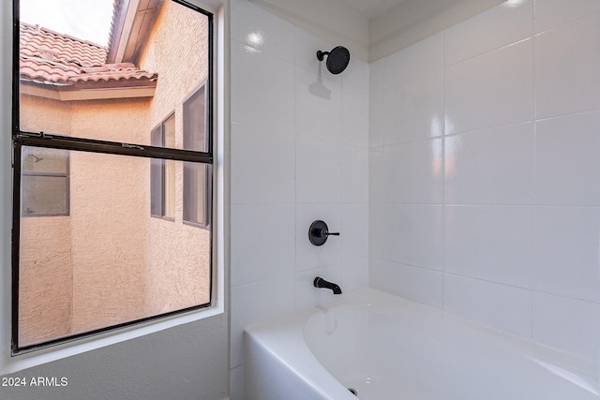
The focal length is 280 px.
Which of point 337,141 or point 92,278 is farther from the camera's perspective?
point 337,141

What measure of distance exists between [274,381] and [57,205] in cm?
104

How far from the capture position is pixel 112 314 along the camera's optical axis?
1.08 m

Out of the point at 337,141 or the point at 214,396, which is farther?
the point at 337,141

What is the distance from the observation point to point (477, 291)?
1408 millimetres

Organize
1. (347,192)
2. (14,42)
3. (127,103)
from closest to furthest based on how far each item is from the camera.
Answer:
1. (14,42)
2. (127,103)
3. (347,192)

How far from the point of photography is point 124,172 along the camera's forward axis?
1105mm

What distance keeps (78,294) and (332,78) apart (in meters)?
1.62

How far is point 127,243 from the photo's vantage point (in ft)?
3.68

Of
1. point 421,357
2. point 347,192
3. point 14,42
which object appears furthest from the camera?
point 347,192

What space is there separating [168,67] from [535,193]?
5.62 feet

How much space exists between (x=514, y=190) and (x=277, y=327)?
1283 millimetres

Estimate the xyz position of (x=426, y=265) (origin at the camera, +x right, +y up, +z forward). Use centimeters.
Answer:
(73, -38, 161)

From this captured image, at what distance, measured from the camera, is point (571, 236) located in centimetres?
114

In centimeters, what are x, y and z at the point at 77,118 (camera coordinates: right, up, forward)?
(-80, 29, 100)

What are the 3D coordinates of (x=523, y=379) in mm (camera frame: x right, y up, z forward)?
(912, -734, 1137)

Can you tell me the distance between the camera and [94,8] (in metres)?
1.05

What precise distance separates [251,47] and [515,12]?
1227 mm

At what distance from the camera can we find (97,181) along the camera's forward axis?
1046 millimetres

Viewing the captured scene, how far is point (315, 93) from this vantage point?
161 cm

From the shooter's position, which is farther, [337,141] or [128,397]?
[337,141]

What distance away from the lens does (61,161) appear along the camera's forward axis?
0.97 m

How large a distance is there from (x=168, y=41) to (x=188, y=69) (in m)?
0.13
